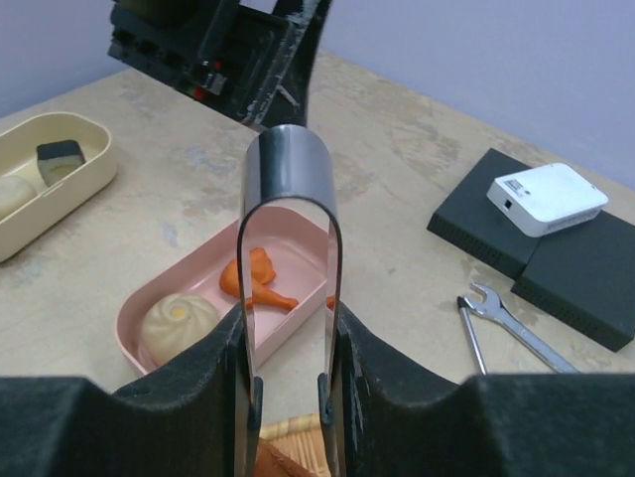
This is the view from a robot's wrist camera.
**What's the depth of the beige bun at x=177, y=326 in this frame? Use centimetres. Roughly is fine.**
30 centimetres

**What's the depth of the pink lunch box at x=130, y=318 in this frame? Use centimetres. Roughly is fine.**
31 centimetres

**What's the depth of the spot at pixel x=151, y=177 in this frame? Use centimetres. Roughly is fine.**
46 centimetres

**What's the depth of the spot at pixel x=316, y=234 in this frame? Use centimetres. Roughly is fine.**
39 centimetres

**What's the depth of the spot at pixel x=194, y=309 in this frame? Use centimetres. Roughly is fine.**
31 centimetres

**What's the depth of the spot at pixel x=221, y=271 in this frame? Use centimetres. Roughly is fine.**
38 centimetres

**I want to know how far the spot at pixel x=19, y=68 is from the camera. Use centimetres. Roughly is fine.**
51 centimetres

